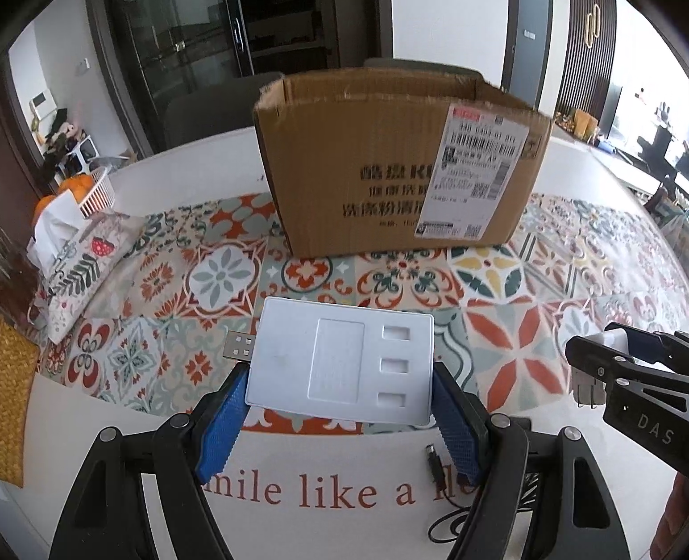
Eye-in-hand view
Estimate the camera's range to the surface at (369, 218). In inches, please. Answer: 9.0in
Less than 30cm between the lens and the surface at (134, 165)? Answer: no
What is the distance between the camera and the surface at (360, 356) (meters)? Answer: 0.107m
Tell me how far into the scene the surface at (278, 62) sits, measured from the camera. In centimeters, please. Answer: 141.6cm
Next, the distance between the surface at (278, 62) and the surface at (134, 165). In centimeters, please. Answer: 148.3cm
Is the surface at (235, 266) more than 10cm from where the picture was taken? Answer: yes
